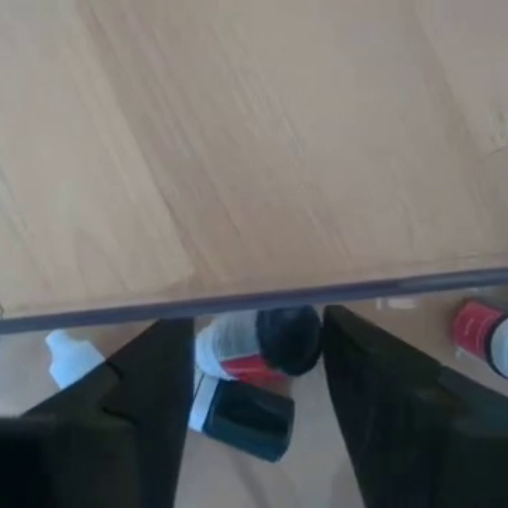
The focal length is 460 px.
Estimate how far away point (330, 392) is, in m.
0.099
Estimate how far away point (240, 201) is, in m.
0.147
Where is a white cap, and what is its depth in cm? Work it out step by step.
Pixel: (79, 359)
Edge pixels: (49, 368), (85, 340)
Size in pixels = √((85 − 49)² + (368 − 340)²) = 46 px
Actual size ≈ 1.4 cm
Depth = focal length × actual size / size in pixels = 460 × 1.4 / 46 = 14.0 cm
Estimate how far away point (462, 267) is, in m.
0.141
